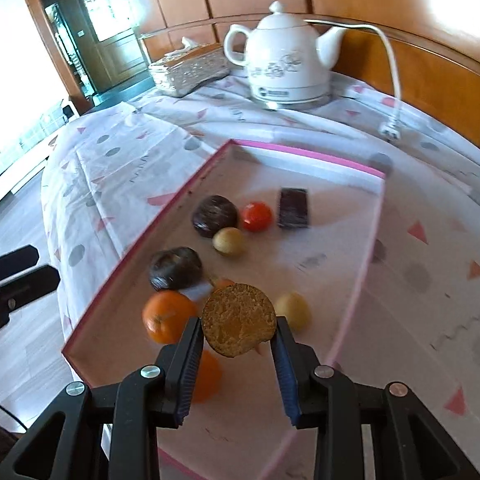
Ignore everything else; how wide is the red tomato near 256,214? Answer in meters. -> 0.027
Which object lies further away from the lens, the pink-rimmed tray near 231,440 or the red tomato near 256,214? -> red tomato
